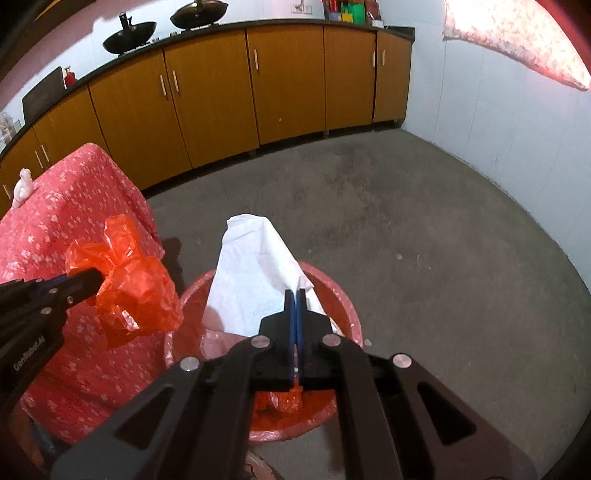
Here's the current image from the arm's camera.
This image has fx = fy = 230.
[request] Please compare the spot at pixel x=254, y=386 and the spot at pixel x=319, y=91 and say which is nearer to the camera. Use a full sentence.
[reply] The spot at pixel x=254, y=386 and the spot at pixel x=319, y=91 differ in depth, and the closer of them is the spot at pixel x=254, y=386.
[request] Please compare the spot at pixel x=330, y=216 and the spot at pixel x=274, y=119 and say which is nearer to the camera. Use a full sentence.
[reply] The spot at pixel x=330, y=216 and the spot at pixel x=274, y=119 differ in depth, and the closer of them is the spot at pixel x=330, y=216.
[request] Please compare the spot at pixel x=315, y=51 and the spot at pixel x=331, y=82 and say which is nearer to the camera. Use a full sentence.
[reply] The spot at pixel x=315, y=51 and the spot at pixel x=331, y=82 differ in depth, and the closer of them is the spot at pixel x=315, y=51.
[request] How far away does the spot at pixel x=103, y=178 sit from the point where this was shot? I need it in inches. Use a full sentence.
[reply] Measured from the camera, the spot at pixel x=103, y=178 is 14.1 inches away.
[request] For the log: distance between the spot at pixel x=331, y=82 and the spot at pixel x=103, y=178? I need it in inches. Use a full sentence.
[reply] The estimated distance from the spot at pixel x=103, y=178 to the spot at pixel x=331, y=82 is 47.6 inches.
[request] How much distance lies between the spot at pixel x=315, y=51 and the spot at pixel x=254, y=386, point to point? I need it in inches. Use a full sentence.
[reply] Measured in 3D, the distance from the spot at pixel x=315, y=51 to the spot at pixel x=254, y=386 is 52.4 inches.
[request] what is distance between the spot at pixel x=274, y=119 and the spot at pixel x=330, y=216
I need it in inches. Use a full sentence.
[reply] The actual distance between the spot at pixel x=274, y=119 and the spot at pixel x=330, y=216 is close to 25.6 inches.
